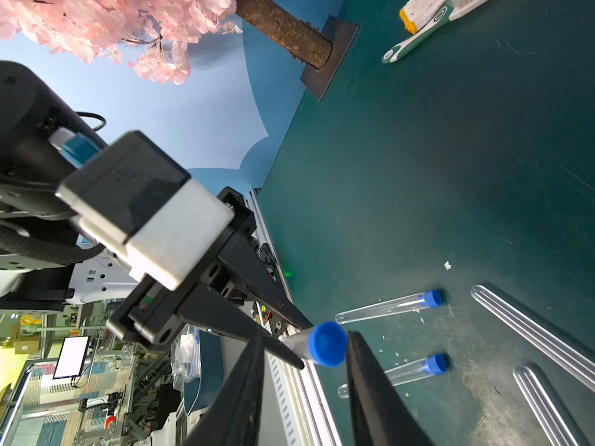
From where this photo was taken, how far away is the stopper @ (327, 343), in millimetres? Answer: 101 mm
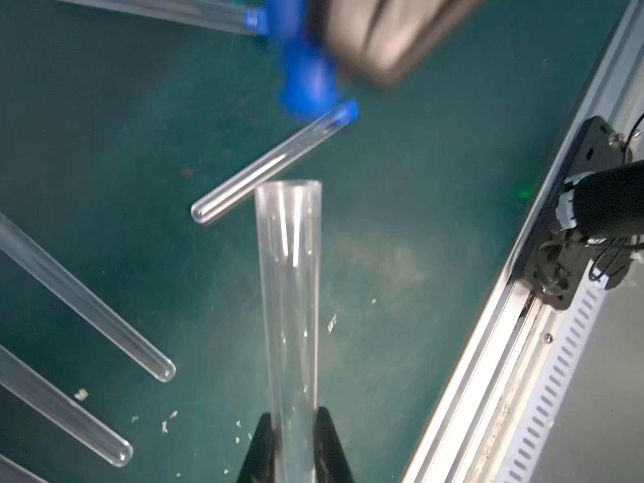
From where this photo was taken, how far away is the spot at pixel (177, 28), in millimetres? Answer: 206 mm
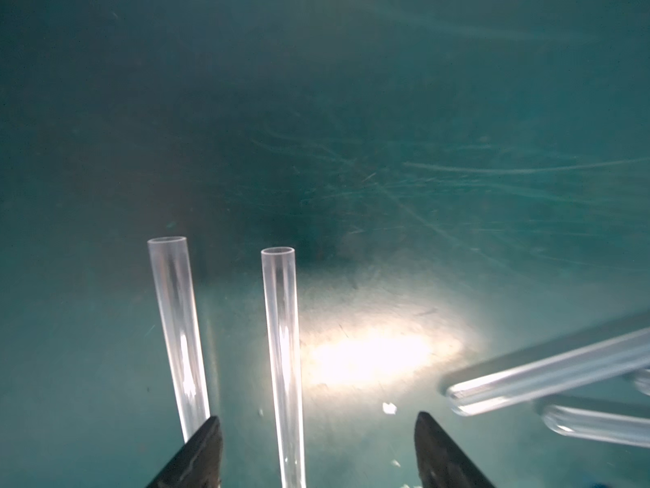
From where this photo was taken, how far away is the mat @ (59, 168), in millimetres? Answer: 120 mm
